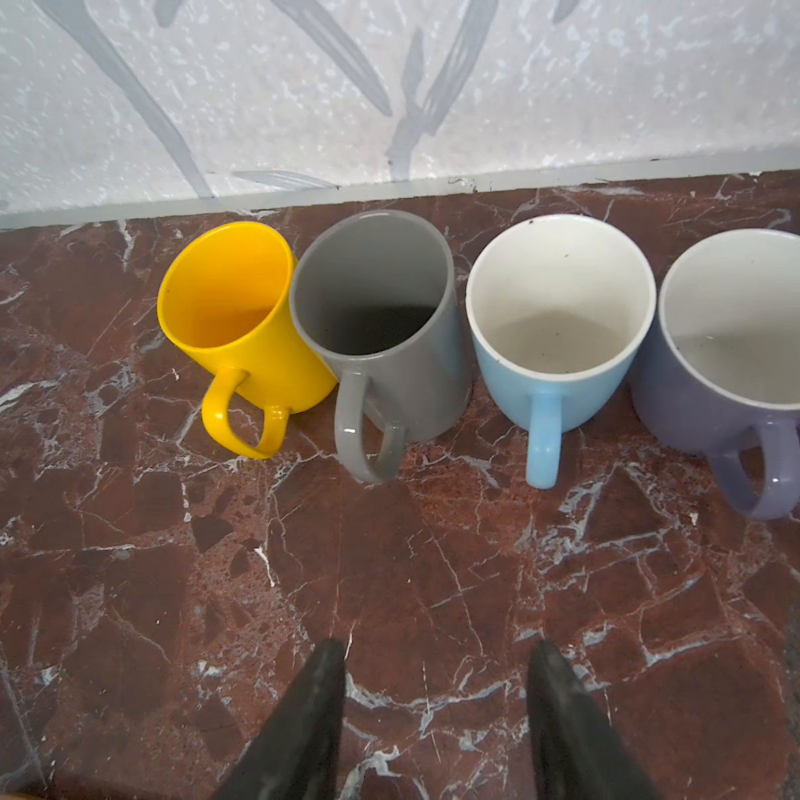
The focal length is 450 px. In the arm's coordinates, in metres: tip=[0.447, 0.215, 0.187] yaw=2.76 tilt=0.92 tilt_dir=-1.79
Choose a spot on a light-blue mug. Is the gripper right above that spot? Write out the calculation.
Light-blue mug: at (559, 304)
Where the gripper would land: (489, 640)
Gap right in the image ≈ 0.056 m
Gap up in the image ≈ 0.166 m
Image right, in the arm's axes = (cos(yaw), sin(yaw)) = (cos(2.76), sin(2.76)) = (-0.928, 0.372)
Image up, in the arm's axes = (-sin(yaw), cos(yaw)) = (-0.372, -0.928)
Move = gap right × image right + gap up × image up = 0.056 × (-0.928, 0.372) + 0.166 × (-0.372, -0.928) = (-0.114, -0.133) m
Target = tip + move = (0.447, 0.215) + (-0.114, -0.133) = (0.333, 0.082) m
Distance to move = √((-0.114)² + (-0.133)²) = 0.175 m
Lined up (within 0.02 m)? 0.175 ≥ 0.02, so no
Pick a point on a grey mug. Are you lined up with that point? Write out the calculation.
Grey mug: at (373, 290)
Where the gripper would land: (489, 640)
Gap right in the image ≈ -0.048 m
Gap up in the image ≈ 0.169 m
Image right, in the arm's axes = (cos(yaw), sin(yaw)) = (cos(2.76), sin(2.76)) = (-0.928, 0.372)
Image up, in the arm's axes = (-sin(yaw), cos(yaw)) = (-0.372, -0.928)
Move = gap right × image right + gap up × image up = -0.048 × (-0.928, 0.372) + 0.169 × (-0.372, -0.928) = (-0.018, -0.175) m
Target = tip + move = (0.447, 0.215) + (-0.018, -0.175) = (0.429, 0.040) m
Distance to move = √((-0.018)² + (-0.175)²) = 0.176 m
Lined up (within 0.02 m)? 0.176 ≥ 0.02, so no
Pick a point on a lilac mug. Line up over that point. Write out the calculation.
Lilac mug: at (763, 340)
Where the gripper would land: (489, 640)
Gap right in the image ≈ 0.165 m
Gap up in the image ≈ 0.141 m
Image right, in the arm's axes = (cos(yaw), sin(yaw)) = (cos(2.76), sin(2.76)) = (-0.928, 0.372)
Image up, in the arm's axes = (-sin(yaw), cos(yaw)) = (-0.372, -0.928)
Move = gap right × image right + gap up × image up = 0.165 × (-0.928, 0.372) + 0.141 × (-0.372, -0.928) = (-0.206, -0.069) m
Target = tip + move = (0.447, 0.215) + (-0.206, -0.069) = (0.241, 0.146) m
Distance to move = √((-0.206)² + (-0.069)²) = 0.217 m
Lined up to begin with (within 0.02 m)? 0.217 ≥ 0.02, so no
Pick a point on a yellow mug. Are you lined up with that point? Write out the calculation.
Yellow mug: at (226, 285)
Where the gripper would land: (489, 640)
Gap right in the image ≈ -0.147 m
Gap up in the image ≈ 0.192 m
Image right, in the arm's axes = (cos(yaw), sin(yaw)) = (cos(2.76), sin(2.76)) = (-0.928, 0.372)
Image up, in the arm's axes = (-sin(yaw), cos(yaw)) = (-0.372, -0.928)
Move = gap right × image right + gap up × image up = -0.147 × (-0.928, 0.372) + 0.192 × (-0.372, -0.928) = (0.065, -0.233) m
Target = tip + move = (0.447, 0.215) + (0.065, -0.233) = (0.512, -0.018) m
Distance to move = √(0.065² + (-0.233)²) = 0.242 m
Lined up (within 0.02 m)? 0.242 ≥ 0.02, so no
